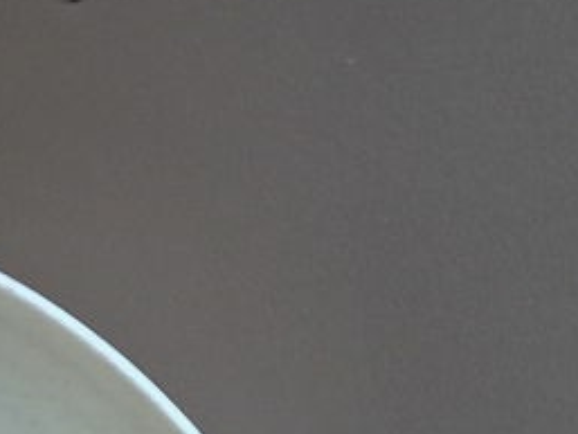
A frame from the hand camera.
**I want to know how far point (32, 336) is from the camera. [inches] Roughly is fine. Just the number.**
6

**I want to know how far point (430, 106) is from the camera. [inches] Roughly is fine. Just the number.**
7

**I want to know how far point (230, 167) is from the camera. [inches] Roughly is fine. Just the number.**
7

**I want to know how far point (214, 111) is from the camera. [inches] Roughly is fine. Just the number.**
7

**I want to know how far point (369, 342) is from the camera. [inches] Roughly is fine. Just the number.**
7

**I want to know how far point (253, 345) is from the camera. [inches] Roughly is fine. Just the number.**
7

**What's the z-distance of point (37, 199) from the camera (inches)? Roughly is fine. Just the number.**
7

